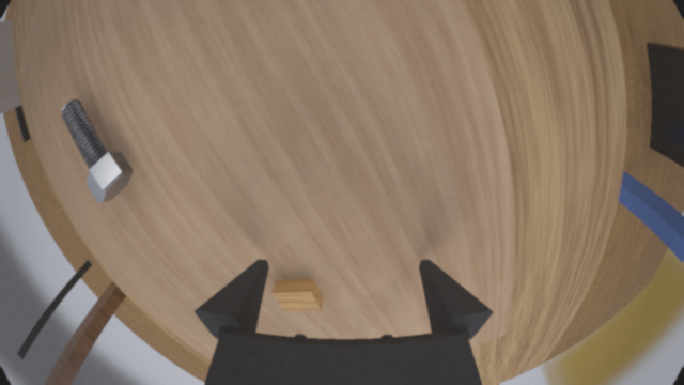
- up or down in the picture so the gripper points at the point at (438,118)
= up
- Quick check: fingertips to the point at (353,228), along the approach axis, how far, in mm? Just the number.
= 8
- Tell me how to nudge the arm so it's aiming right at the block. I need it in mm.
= left 30, down 27
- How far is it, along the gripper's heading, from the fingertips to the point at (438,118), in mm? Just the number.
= 8
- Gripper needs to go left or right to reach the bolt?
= left
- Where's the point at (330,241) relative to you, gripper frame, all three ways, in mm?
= left 8, up 12, forward 9
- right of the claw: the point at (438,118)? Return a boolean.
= true
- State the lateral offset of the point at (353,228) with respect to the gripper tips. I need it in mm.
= right 5
